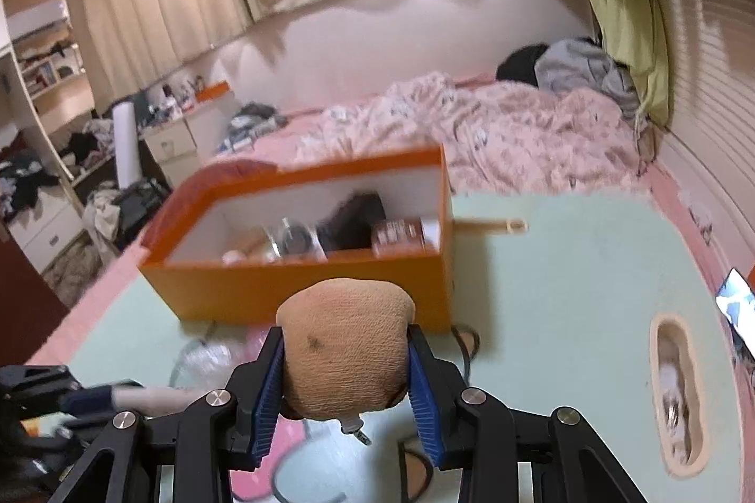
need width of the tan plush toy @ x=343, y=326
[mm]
39 mm
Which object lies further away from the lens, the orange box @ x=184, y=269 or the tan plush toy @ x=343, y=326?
the orange box
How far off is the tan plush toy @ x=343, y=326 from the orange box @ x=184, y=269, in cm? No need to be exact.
16 cm
